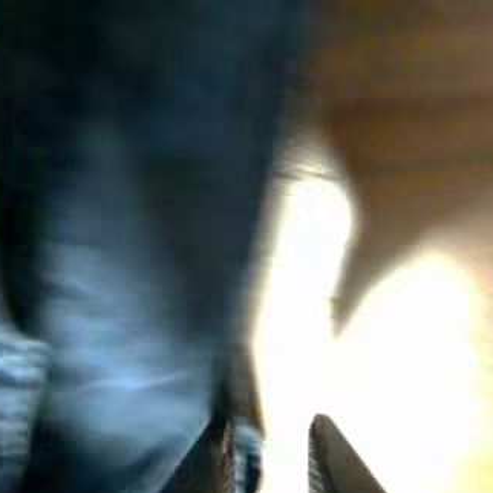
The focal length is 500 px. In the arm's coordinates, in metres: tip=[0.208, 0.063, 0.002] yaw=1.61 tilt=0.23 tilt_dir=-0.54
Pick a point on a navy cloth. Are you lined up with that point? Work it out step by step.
Navy cloth: at (29, 138)
Going straight down, the gripper lands at: (276, 397)
Error right in the image ≈ -0.038 m
Error up in the image ≈ 0.057 m
Image right, in the arm's axes = (cos(yaw), sin(yaw)) = (cos(1.61), sin(1.61)) = (-0.039, 0.999)
Image up, in the arm's axes = (-sin(yaw), cos(yaw)) = (-0.999, -0.039)
Move = error right · image right + error up · image up = -0.038 · (-0.039, 0.999) + 0.057 · (-0.999, -0.039) = (-0.055, -0.040) m
New position = tip + move = (0.208, 0.063) + (-0.055, -0.040) = (0.153, 0.023) m
Distance to move = √((-0.055)² + (-0.040)²) = 0.068 m
Lined up (within 0.02 m)? 0.068 ≥ 0.02, so no
